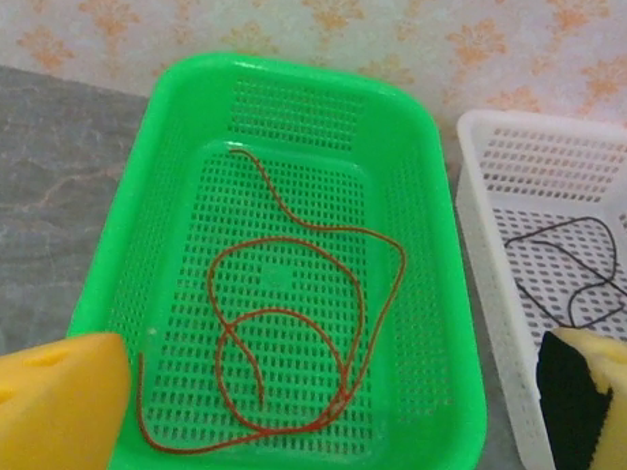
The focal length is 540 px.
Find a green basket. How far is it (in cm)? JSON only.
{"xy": [297, 71], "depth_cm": 53.2}
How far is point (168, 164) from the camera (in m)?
0.470
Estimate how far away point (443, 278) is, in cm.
41.2
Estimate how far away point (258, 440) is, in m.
0.386
